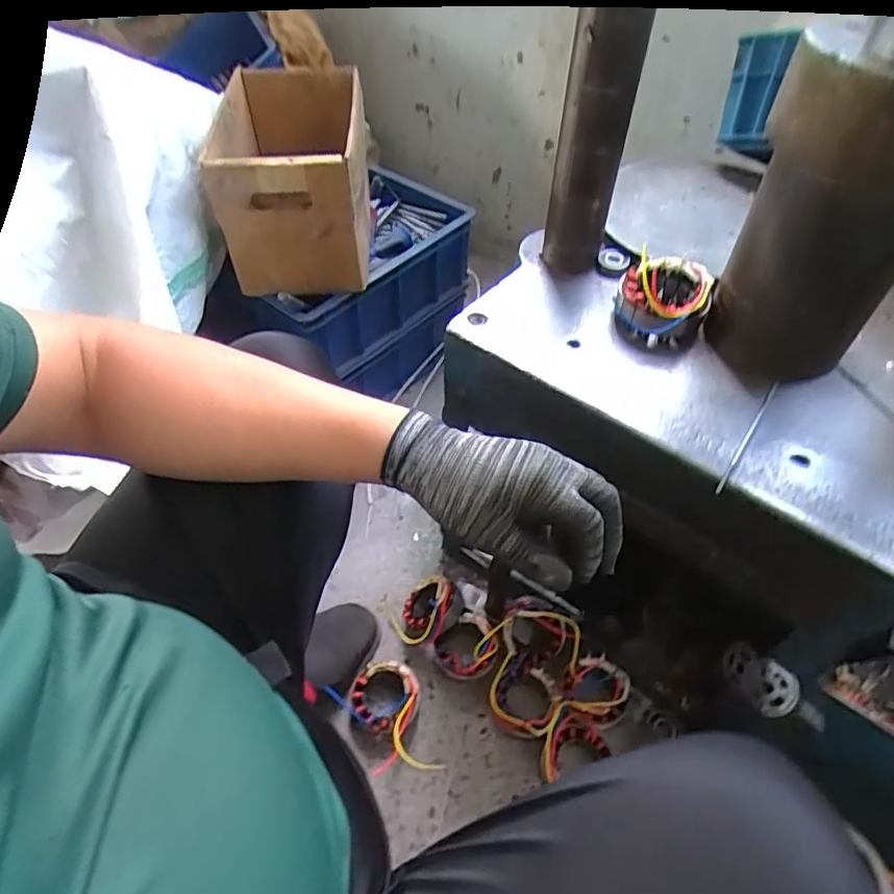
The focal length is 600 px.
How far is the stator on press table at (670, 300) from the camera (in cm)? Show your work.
Endpoints: (676, 256), (650, 349)
Actual size ≈ 9.8 cm
Apparent size = √((676 − 650)² + (349 − 256)²) = 97 px
Distance from the camera = focal length × actual size ÷ apparent size = 600 × 9.8 ÷ 97 = 60.6 cm
